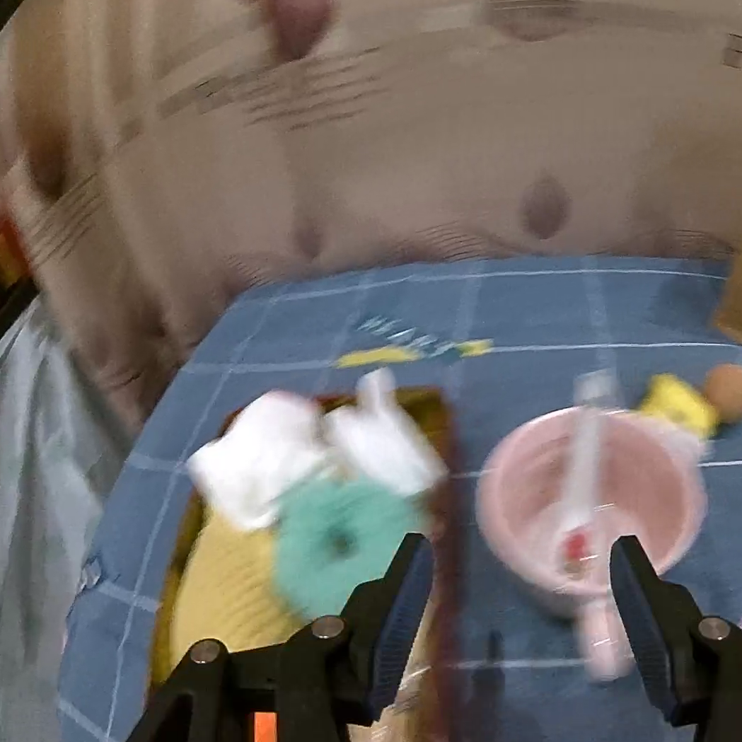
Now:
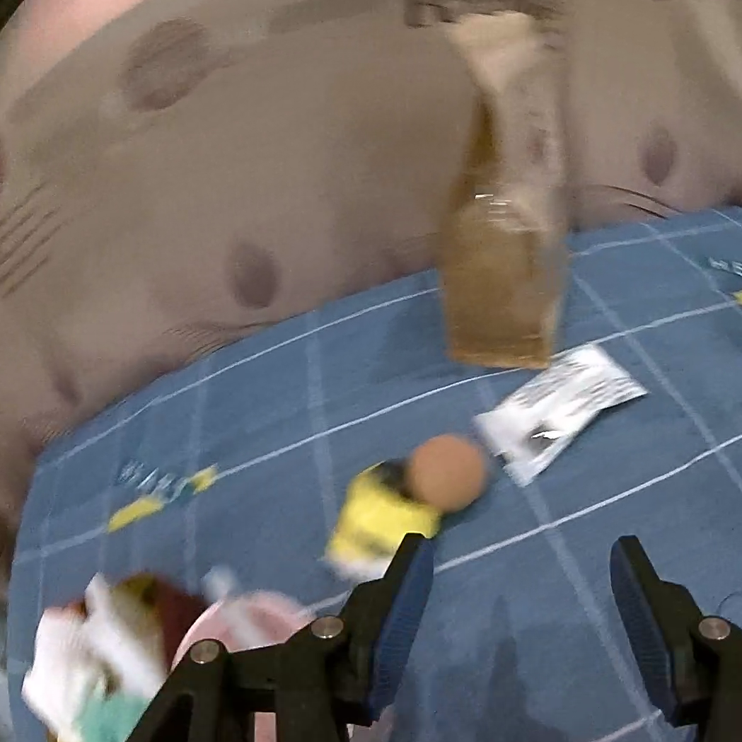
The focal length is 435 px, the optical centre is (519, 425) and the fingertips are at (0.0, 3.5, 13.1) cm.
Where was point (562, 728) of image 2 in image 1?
out of view
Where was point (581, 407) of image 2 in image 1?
out of view
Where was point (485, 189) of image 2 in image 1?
out of view
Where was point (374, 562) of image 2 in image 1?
[681, 431]
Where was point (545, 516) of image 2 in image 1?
out of view
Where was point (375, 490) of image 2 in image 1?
[681, 385]
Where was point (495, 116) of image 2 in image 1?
out of view
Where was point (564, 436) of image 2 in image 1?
out of view
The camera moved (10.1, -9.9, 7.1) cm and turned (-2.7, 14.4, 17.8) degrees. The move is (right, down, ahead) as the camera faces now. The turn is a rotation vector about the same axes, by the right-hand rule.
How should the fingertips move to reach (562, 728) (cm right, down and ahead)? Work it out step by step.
Match in image 1: out of view, so can't triangulate
Depth by eye ≈ 18.2 cm
Right of the camera ≈ 2.2 cm
Down from the camera ≈ 15.4 cm
From the fingertips = (right, down, depth) - fingertips = (2.2, 15.4, 18.2) - (0.0, 3.5, 13.1) = (2.2, 11.9, 5.1) cm
Between the fingers? no
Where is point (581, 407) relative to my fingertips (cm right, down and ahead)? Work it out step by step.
Match in image 1: out of view, so can't triangulate
Depth by eye ≈ 28.4 cm
Right of the camera = (x - centre x) × depth / focal length = (581 - 519) × 28.4 / 435 = 4.0 cm
Down from the camera = (y - centre y) × depth / focal length = (407 - 425) × 28.4 / 435 = -1.2 cm
From the fingertips = (right, down, depth) - fingertips = (4.0, -1.2, 28.4) - (0.0, 3.5, 13.1) = (4.0, -4.7, 15.3) cm
Between the fingers? no
